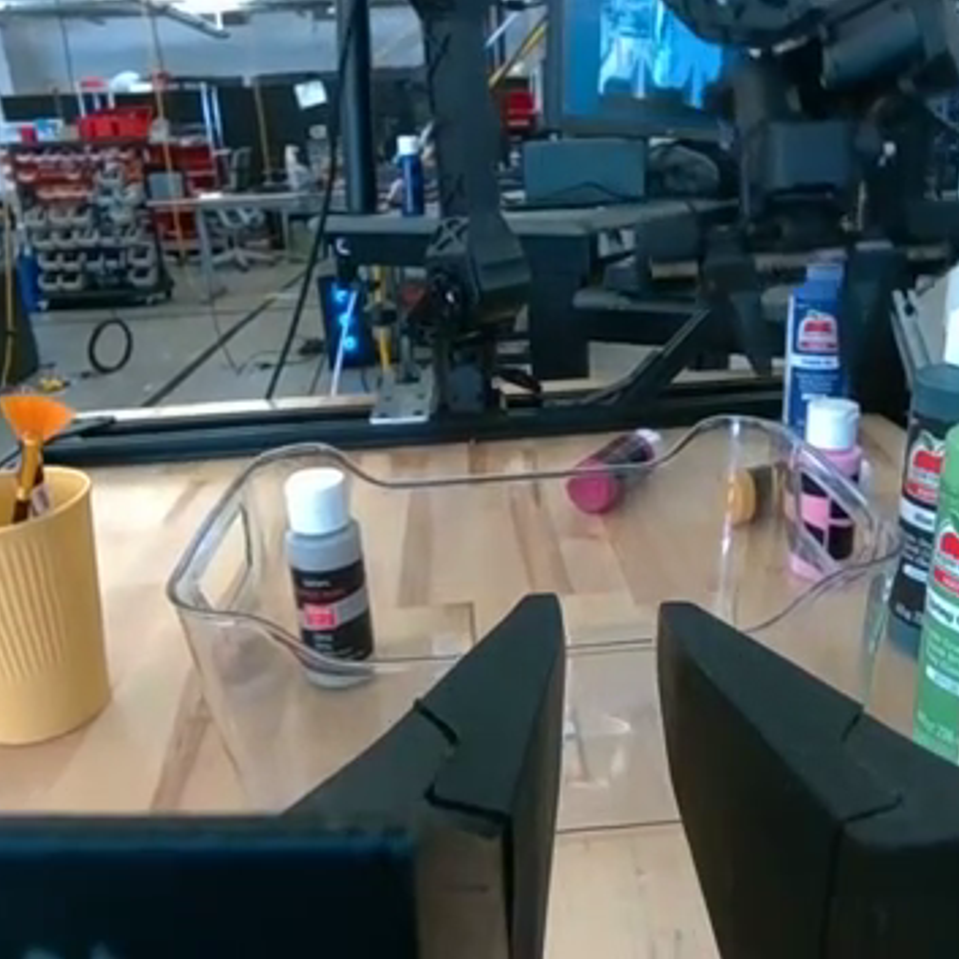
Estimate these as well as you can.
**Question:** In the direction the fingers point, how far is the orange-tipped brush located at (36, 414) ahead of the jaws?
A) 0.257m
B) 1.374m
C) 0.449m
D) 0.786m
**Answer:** A) 0.257m

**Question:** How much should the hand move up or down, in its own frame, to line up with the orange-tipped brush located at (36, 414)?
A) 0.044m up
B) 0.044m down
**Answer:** B) 0.044m down

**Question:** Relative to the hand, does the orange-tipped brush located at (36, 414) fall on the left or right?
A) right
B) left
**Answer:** B) left

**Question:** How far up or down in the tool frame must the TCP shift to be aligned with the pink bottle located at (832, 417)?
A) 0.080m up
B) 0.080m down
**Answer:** B) 0.080m down

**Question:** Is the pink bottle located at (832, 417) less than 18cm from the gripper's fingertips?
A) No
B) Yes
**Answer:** A) No

